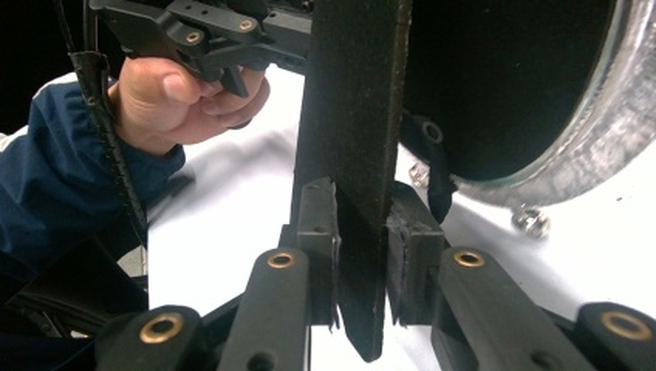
1. depth of point (181, 91)
I need it in cm.
approx. 17.7 cm
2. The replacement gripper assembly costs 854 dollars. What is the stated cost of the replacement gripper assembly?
The stated cost is 854 dollars.
3. point (167, 206) further than 70 cm from cam
no
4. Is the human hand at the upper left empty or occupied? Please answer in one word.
Occupied
5. The spot near (351, 155): more than 13 cm from the lens or not?
no
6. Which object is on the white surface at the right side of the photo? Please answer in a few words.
A round object with a grey metallic rim
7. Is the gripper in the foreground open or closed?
The gripper is closed on a flat black piece.
